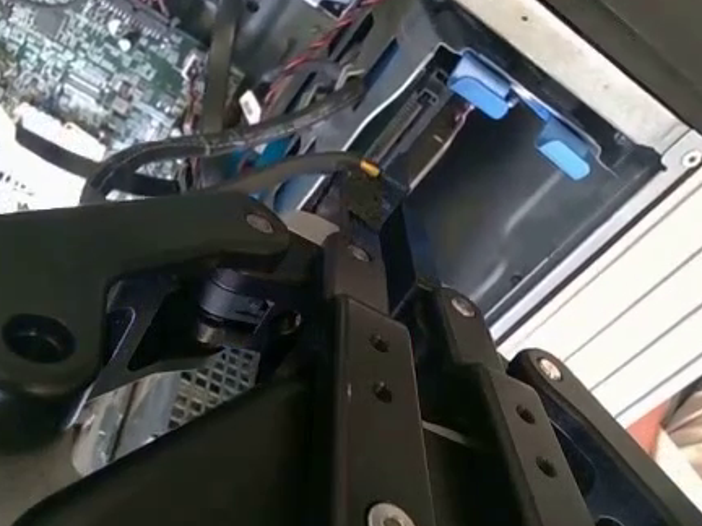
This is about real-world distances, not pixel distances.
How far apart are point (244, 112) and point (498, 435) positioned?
0.210m

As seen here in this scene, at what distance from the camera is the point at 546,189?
0.718 ft

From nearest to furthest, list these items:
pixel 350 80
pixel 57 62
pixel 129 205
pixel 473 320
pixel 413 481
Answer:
pixel 413 481
pixel 129 205
pixel 473 320
pixel 350 80
pixel 57 62

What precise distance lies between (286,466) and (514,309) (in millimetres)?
138

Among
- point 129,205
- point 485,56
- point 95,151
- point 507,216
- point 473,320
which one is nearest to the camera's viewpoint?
point 129,205

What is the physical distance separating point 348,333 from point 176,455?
3.0 centimetres

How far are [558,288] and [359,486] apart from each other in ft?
0.464

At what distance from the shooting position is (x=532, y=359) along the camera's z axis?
0.117m

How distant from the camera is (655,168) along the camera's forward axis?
0.558ft

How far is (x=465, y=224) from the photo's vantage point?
248 mm

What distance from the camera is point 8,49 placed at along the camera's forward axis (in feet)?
0.947

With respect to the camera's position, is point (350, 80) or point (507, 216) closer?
point (350, 80)

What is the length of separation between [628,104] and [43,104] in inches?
10.43

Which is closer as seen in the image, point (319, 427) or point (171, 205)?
point (319, 427)

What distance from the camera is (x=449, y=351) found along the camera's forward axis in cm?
11.1

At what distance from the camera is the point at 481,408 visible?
0.309 ft

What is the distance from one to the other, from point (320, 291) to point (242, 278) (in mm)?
13

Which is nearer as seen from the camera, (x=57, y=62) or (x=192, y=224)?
(x=192, y=224)

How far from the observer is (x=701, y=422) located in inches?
27.73

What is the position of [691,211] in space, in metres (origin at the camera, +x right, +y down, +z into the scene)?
(0.202, -0.031, 0.379)

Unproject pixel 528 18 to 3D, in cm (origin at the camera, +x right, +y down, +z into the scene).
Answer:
(4.0, -5.5, 14.3)

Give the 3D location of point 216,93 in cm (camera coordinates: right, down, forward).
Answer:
(-4.4, -5.6, 20.9)

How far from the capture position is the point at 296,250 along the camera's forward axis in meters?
0.116
